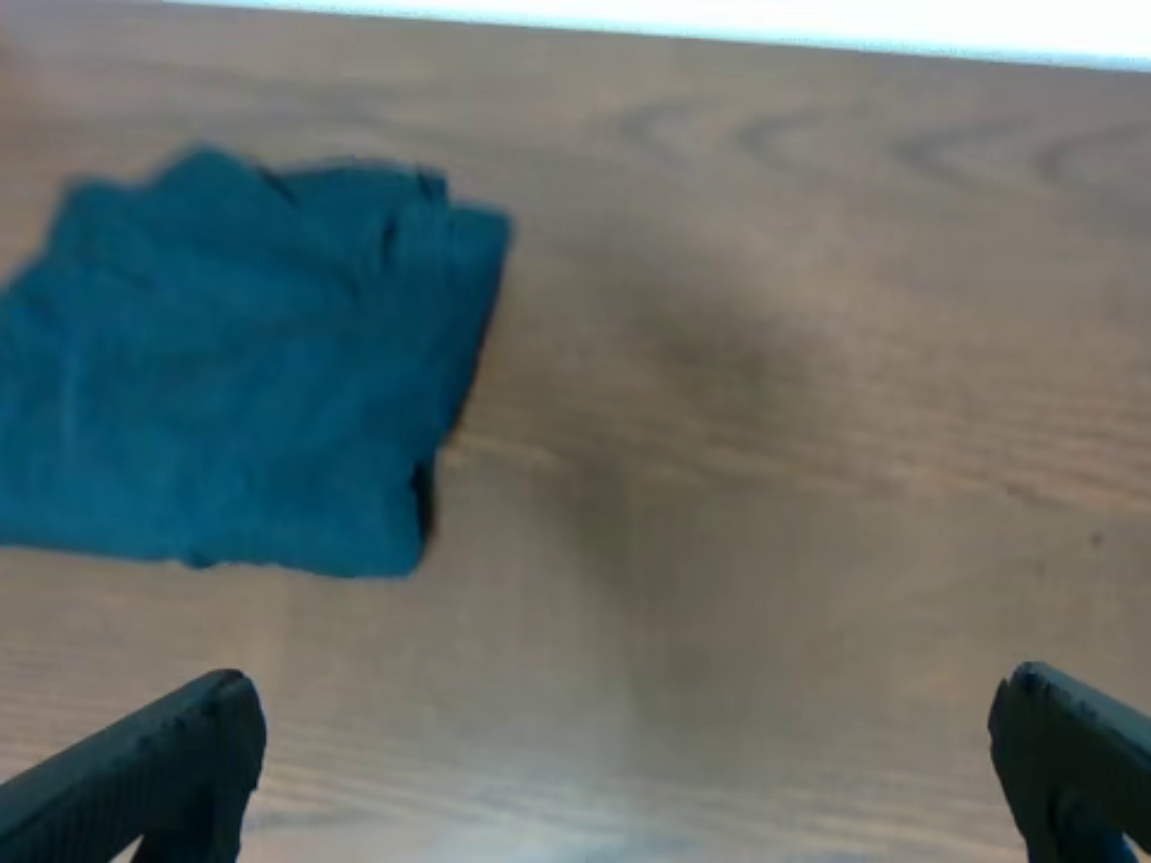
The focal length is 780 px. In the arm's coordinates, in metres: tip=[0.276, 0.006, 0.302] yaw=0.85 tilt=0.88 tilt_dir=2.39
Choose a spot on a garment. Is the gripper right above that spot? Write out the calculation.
Garment: at (188, 399)
Going straight down, the gripper lands at: (598, 762)
Gap right in the picture ~ -0.217 m
Gap up in the picture ~ 0.169 m
Picture right, in the arm's axes = (cos(yaw), sin(yaw)) = (cos(0.85), sin(0.85)) = (0.660, 0.751)
Picture up, in the arm's axes = (-sin(yaw), cos(yaw)) = (-0.751, 0.660)
Move = gap right * picture right + gap up * picture up = -0.217 * (0.660, 0.751) + 0.169 * (-0.751, 0.660) = (-0.270, -0.051) m
New position = tip + move = (0.276, 0.006) + (-0.270, -0.051) = (0.006, -0.045) m
Distance to move = sqrt((-0.270)**2 + (-0.051)**2) = 0.275 m
Lined up (within 0.02 m)? 0.275 >= 0.02, so no
